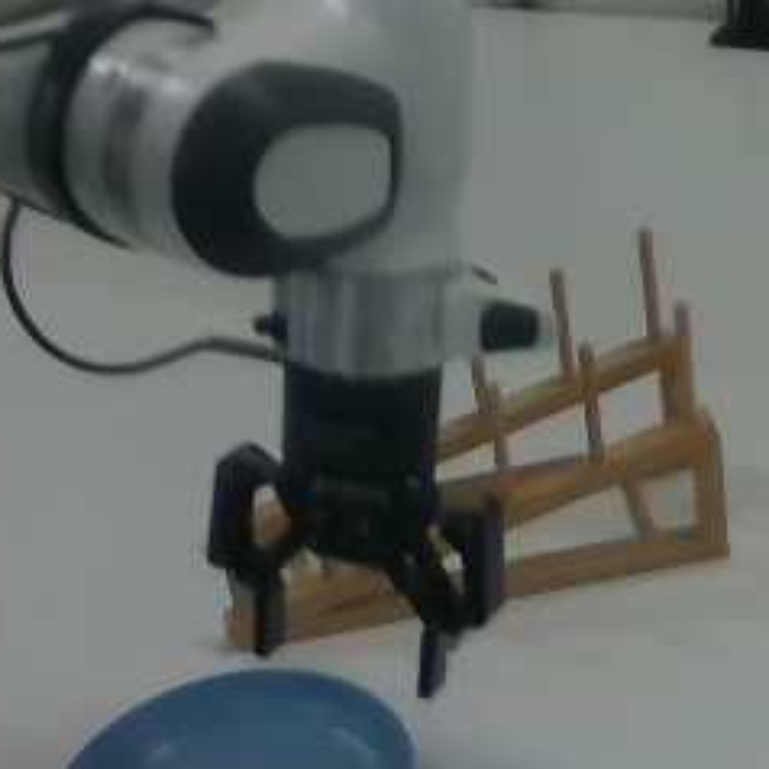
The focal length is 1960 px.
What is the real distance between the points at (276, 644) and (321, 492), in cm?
10.0
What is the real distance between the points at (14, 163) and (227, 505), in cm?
20.6
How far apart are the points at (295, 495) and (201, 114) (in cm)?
23.5
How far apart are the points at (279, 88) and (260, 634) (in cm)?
31.0
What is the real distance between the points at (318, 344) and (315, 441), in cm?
4.9
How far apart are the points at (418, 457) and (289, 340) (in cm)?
8.1
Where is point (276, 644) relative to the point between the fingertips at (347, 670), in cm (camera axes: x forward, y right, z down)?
1.6, -3.7, -1.1
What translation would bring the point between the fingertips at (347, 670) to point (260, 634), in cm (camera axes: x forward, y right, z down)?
0.0, -4.3, -1.8
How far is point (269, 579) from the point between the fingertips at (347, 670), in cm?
5.9
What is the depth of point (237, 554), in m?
0.965
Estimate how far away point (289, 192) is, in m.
0.778
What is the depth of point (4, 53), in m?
0.818
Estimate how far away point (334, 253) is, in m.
0.851
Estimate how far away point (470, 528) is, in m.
0.903
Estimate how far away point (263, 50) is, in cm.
78.0
